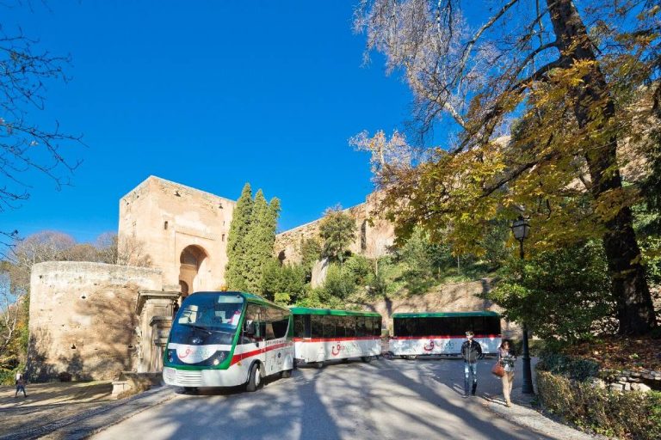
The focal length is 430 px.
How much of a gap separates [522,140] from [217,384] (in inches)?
323

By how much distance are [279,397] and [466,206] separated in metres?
5.69

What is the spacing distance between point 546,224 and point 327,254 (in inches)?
1177

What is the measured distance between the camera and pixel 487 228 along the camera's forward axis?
10891 mm

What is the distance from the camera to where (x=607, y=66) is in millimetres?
7297

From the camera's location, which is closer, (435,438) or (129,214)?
(435,438)

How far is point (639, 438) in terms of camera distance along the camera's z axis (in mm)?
5441

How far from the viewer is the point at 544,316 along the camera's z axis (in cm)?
882

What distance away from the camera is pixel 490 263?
28.2m

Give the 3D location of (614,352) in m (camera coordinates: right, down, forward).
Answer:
(4.84, 2.26, 7.34)

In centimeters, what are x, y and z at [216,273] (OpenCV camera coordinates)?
(-1110, 524, 4203)

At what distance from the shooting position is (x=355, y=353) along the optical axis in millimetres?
19516

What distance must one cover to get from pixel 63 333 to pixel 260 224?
20.3m

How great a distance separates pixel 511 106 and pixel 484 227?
119 inches

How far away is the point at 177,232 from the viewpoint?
1545 inches

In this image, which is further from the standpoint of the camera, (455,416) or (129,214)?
(129,214)

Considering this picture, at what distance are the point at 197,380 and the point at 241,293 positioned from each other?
2247 millimetres

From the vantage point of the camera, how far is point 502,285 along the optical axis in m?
9.56

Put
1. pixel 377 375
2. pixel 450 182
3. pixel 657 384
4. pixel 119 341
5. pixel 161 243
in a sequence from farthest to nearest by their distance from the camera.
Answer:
pixel 161 243, pixel 119 341, pixel 377 375, pixel 450 182, pixel 657 384

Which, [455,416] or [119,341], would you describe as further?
[119,341]

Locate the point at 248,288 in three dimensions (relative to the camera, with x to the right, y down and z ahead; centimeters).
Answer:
(-751, 625, 3947)

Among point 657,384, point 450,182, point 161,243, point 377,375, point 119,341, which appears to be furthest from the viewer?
point 161,243

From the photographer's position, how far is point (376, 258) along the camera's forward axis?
35.8m
